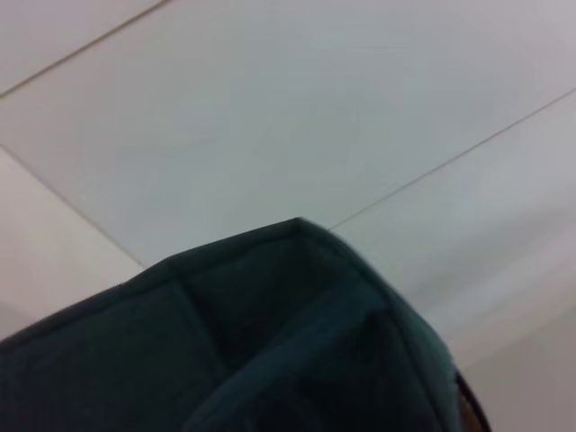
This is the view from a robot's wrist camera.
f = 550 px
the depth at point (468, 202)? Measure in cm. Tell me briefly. 77 centimeters or so.
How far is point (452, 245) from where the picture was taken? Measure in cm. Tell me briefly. The camera is 85 centimeters from point (452, 245).
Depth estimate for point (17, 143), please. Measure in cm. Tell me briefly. About 42 centimeters from the camera.
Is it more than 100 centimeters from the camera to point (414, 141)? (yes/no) No.
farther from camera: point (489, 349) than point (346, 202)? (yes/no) Yes.
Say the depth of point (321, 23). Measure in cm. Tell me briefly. Close to 43 centimeters.
